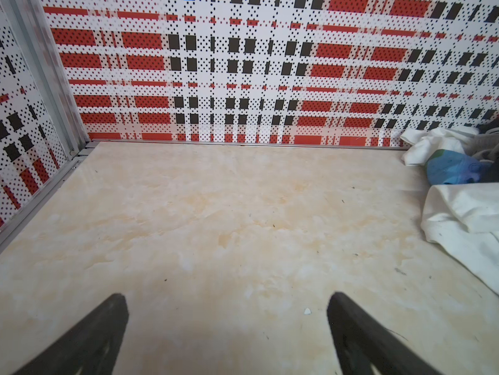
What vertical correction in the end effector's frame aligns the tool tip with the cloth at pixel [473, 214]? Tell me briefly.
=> Move 65 millimeters down.
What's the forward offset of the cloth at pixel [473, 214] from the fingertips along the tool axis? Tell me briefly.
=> It's 161 millimeters.
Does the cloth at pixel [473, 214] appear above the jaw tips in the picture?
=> Yes.
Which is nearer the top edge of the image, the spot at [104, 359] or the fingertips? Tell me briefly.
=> The fingertips are closer to the top edge than the spot at [104, 359].
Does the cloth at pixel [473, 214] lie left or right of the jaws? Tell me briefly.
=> Right, as far as I can tell.
